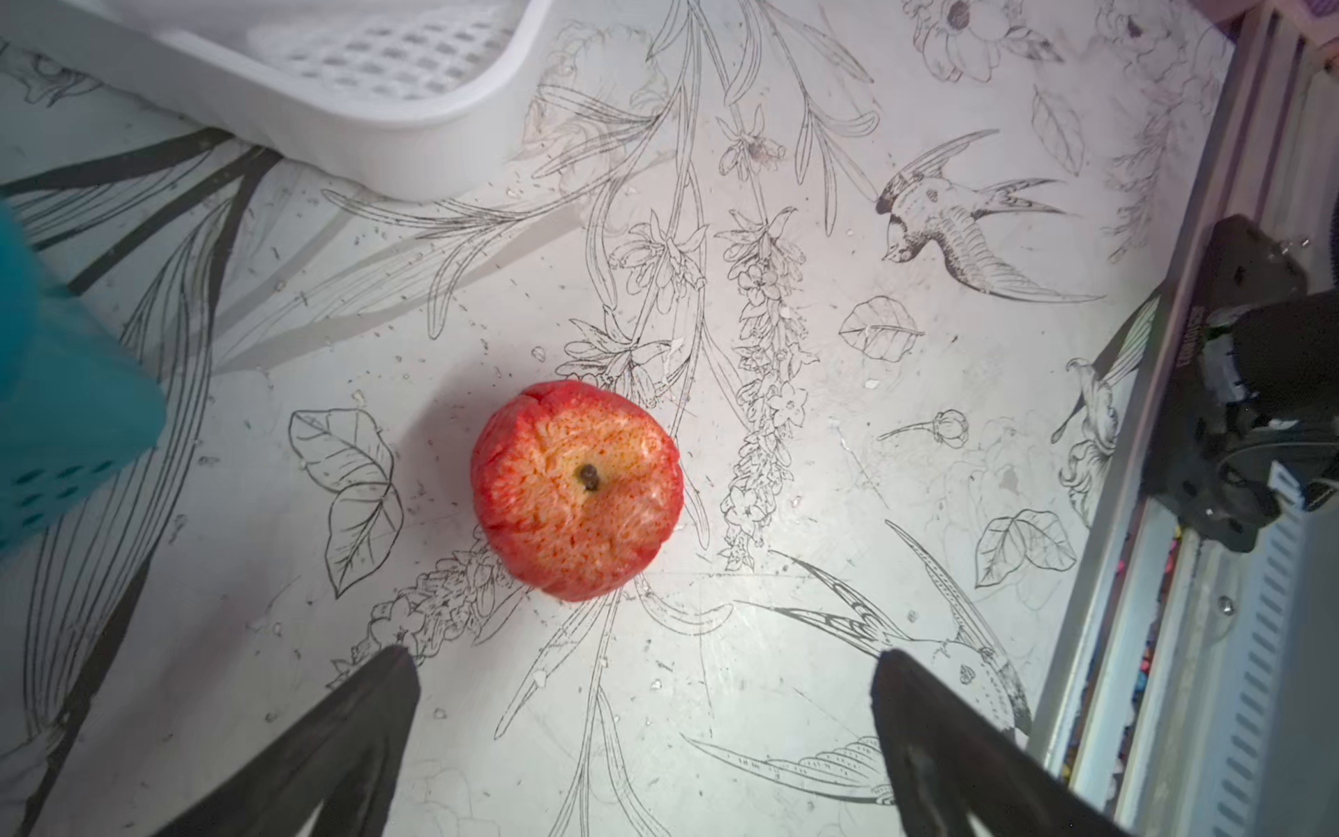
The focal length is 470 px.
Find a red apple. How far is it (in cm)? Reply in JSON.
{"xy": [574, 463], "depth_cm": 13.9}
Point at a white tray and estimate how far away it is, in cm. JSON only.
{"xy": [356, 109], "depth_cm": 13.3}
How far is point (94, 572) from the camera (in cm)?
15.6
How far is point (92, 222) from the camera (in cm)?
17.1
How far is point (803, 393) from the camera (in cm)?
22.5
